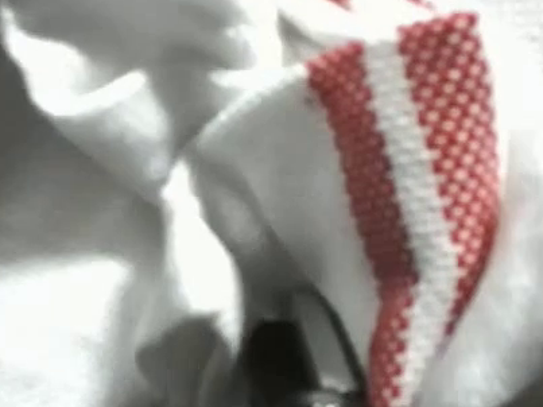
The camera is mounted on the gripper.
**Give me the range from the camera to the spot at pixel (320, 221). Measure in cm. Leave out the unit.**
14.2

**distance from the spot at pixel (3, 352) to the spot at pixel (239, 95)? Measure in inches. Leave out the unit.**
2.5

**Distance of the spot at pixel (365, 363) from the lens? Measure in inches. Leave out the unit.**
5.4

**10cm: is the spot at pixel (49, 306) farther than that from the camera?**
yes

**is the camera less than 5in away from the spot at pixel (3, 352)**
no

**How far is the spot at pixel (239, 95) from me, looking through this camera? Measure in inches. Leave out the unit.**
5.9

